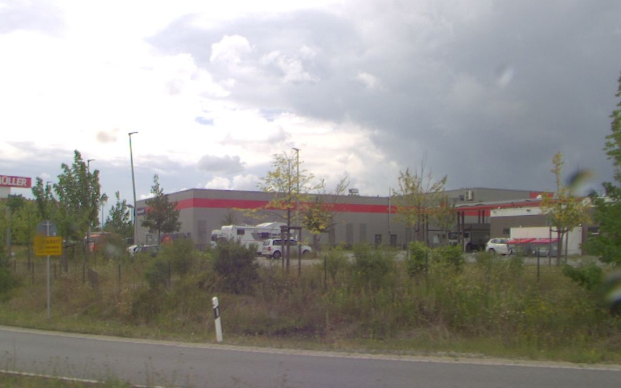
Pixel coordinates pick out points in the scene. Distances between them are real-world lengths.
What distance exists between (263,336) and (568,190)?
13568 mm

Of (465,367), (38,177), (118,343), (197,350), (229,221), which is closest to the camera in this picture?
(465,367)

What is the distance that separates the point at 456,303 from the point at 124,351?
877 cm

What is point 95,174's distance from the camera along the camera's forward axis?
33263 millimetres

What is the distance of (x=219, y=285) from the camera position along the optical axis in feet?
64.4

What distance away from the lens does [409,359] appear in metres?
11.1

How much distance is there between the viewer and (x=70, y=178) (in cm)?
3196

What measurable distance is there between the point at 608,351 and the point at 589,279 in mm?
3567

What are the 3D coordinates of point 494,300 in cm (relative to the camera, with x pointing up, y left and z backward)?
(-260, -459, -1554)

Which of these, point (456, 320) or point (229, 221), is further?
point (229, 221)

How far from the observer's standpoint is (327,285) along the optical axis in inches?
740

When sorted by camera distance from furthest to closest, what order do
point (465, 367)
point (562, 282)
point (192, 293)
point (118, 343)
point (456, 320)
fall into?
point (192, 293) > point (562, 282) > point (456, 320) > point (118, 343) > point (465, 367)

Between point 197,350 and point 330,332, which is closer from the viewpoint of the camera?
point 197,350

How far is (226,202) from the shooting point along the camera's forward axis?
7112 cm

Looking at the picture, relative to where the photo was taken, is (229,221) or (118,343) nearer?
(118,343)

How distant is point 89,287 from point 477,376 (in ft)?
60.7

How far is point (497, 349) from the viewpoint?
13202 millimetres

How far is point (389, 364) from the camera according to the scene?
412 inches

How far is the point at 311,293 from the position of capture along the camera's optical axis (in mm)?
18782

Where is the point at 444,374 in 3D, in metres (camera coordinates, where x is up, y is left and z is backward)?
(-2.63, -2.02, -9.17)

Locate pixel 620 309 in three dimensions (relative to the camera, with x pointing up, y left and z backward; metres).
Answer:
(-2.79, -7.63, -15.58)

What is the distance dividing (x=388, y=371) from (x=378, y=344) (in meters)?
3.96

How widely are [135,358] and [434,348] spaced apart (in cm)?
668
